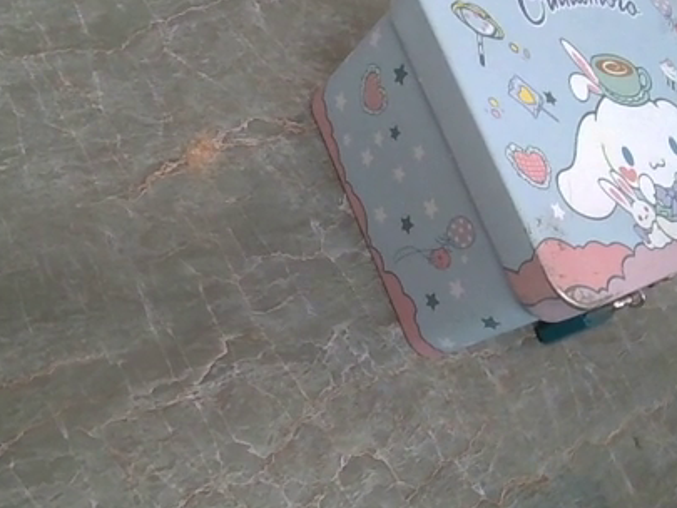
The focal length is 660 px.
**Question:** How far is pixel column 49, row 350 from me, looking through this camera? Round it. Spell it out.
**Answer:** nineteen centimetres

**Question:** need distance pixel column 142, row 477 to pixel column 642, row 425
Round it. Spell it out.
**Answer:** twenty-four centimetres

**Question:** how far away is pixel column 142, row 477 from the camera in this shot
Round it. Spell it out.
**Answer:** nineteen centimetres

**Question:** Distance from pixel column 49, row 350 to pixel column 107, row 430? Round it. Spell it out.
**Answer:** three centimetres

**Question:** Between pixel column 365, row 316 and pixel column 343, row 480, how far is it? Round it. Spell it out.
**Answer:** six centimetres

